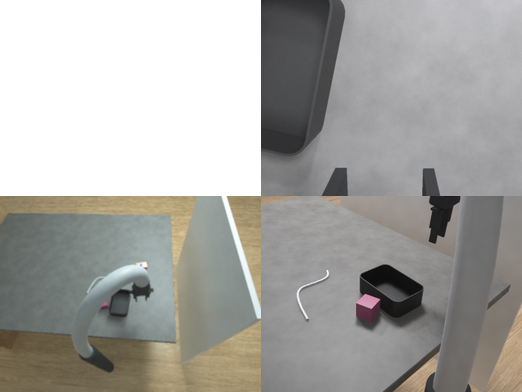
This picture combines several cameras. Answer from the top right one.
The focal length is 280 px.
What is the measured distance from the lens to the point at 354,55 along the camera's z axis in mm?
310

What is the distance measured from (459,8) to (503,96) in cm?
11.0

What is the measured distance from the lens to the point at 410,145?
32.7 centimetres

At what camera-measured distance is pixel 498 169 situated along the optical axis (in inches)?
12.91

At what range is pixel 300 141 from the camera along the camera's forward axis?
0.311m

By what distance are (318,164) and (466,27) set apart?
231 mm

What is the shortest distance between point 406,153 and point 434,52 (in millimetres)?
122

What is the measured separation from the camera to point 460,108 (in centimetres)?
31.6

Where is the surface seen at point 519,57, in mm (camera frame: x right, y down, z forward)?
(141, -45, 302)

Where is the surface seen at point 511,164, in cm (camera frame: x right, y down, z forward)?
(14.3, 8.0, 32.6)

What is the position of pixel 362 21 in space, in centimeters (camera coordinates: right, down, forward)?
(-3.1, -8.2, 30.3)

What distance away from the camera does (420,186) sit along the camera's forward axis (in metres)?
0.336

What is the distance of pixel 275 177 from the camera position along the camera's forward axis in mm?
342

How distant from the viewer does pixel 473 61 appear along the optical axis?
305 mm

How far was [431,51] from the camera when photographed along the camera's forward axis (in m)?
0.305
